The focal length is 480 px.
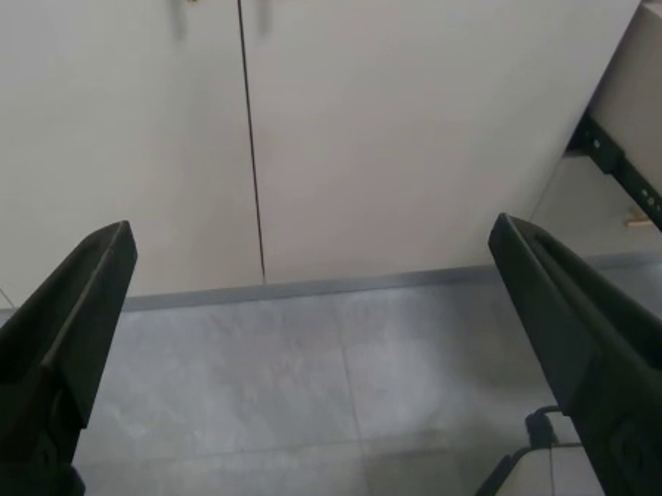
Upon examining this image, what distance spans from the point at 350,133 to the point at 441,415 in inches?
19.02

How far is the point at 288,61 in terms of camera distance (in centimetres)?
50.2

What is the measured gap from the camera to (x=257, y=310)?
2.977 feet

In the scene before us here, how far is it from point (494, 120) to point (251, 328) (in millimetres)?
538

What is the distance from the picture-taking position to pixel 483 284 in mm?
967

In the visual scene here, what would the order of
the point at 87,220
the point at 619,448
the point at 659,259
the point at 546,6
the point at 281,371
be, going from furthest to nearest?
the point at 659,259 > the point at 281,371 > the point at 87,220 > the point at 546,6 > the point at 619,448

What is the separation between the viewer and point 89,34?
0.441 m

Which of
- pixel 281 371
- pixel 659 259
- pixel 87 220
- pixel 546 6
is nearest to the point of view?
pixel 546 6

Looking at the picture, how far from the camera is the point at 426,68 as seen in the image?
54.1 centimetres

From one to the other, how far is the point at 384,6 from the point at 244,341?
1.967 feet

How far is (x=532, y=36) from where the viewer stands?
1.753 ft

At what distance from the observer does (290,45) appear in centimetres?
49.0

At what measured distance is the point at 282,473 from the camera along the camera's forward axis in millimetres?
711

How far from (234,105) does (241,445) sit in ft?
1.694

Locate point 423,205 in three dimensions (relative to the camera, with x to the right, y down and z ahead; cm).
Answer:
(13.1, -6.1, 70.9)

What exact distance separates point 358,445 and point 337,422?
4.7 cm

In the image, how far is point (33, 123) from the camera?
0.496 metres

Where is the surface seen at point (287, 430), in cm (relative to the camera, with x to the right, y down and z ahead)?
(-7.1, 29.4, 75.5)

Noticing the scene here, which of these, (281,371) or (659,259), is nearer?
(281,371)

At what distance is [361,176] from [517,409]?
1.559 ft

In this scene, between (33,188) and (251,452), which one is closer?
(33,188)

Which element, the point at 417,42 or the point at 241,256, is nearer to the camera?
the point at 417,42

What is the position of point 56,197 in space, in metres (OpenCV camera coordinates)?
(-0.353, -0.066, 0.577)
